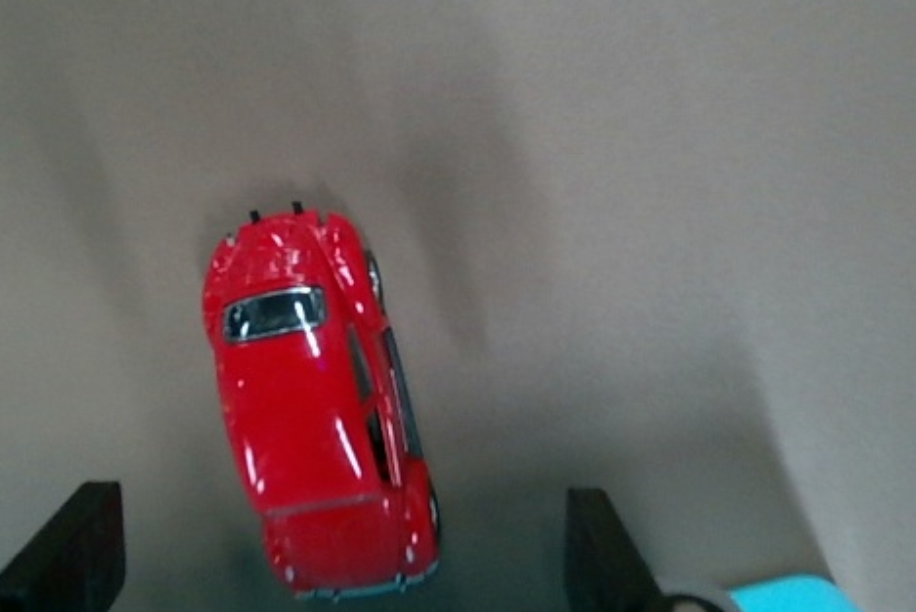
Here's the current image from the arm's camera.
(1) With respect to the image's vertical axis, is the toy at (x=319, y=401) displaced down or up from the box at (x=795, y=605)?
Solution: up
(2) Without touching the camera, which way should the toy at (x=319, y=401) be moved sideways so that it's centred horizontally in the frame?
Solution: right
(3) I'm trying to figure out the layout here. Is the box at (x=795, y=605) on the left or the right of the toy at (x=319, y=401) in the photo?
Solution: right
